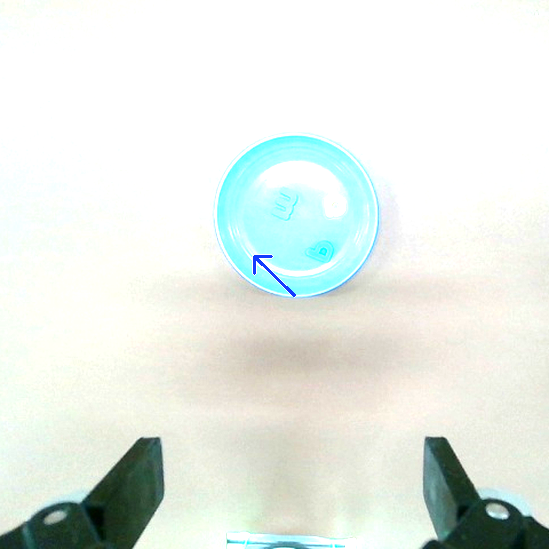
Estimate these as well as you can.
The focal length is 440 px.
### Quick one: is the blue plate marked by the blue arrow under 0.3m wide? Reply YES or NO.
YES

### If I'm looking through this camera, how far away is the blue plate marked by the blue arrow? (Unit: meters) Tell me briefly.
About 0.56m from the camera.

